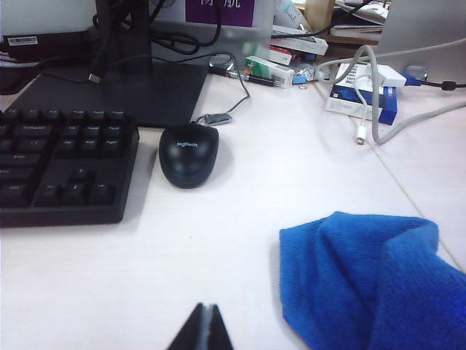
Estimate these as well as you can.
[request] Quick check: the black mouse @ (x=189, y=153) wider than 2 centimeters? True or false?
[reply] True.
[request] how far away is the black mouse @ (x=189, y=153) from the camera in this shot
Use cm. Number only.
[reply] 32.2
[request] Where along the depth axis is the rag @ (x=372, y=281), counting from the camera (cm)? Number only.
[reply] 22.2
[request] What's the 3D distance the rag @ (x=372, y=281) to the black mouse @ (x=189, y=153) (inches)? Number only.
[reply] 7.6
